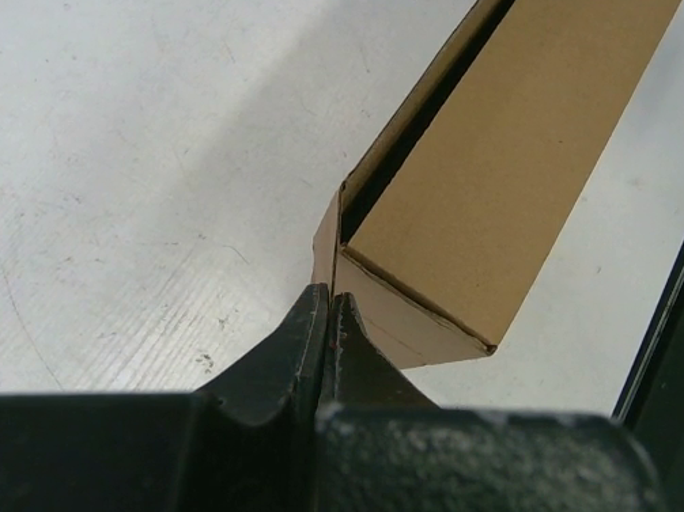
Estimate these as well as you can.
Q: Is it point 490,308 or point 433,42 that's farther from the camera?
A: point 433,42
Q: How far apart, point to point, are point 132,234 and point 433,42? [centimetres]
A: approximately 26.6 centimetres
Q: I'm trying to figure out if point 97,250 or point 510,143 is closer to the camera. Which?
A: point 510,143
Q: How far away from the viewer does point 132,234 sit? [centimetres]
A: approximately 34.2 centimetres
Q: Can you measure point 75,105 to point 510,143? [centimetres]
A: approximately 29.2 centimetres
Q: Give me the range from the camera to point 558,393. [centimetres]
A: approximately 38.5 centimetres
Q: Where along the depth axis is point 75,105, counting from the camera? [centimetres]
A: approximately 34.8 centimetres
